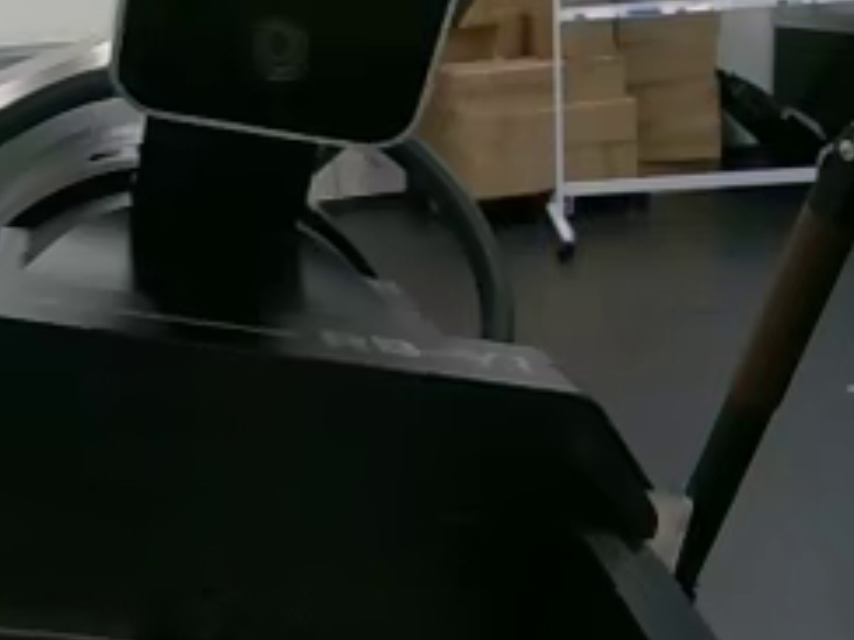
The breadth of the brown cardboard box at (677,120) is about 29.6 centimetres.
